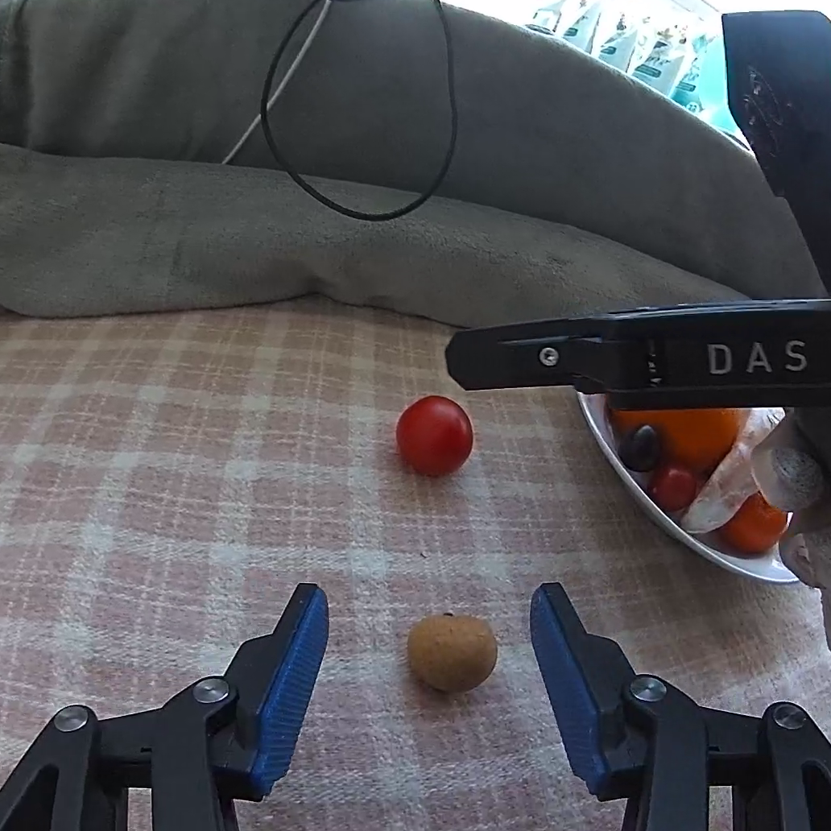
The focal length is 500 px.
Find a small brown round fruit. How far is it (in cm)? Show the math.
Pixel: (450, 649)
Edges: (407, 653), (497, 653)
Span in pixels = 497 − 407 = 90 px
Physical span ≈ 2.7 cm
Depth = focal length × physical span / span in pixels = 500 × 2.7 / 90 = 15.0 cm
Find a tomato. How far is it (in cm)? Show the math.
Pixel: (432, 431)
Edges: (407, 408), (462, 463)
Span in pixels = √((462 − 407)² + (463 − 408)²) = 78 px
Physical span ≈ 3.2 cm
Depth = focal length × physical span / span in pixels = 500 × 3.2 / 78 = 20.5 cm
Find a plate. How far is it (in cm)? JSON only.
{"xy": [598, 416], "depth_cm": 23.2}
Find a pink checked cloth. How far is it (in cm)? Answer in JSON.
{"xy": [57, 514], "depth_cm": 14.3}
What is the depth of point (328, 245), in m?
0.247
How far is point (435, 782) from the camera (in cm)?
12.4
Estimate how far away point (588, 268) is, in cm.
30.1
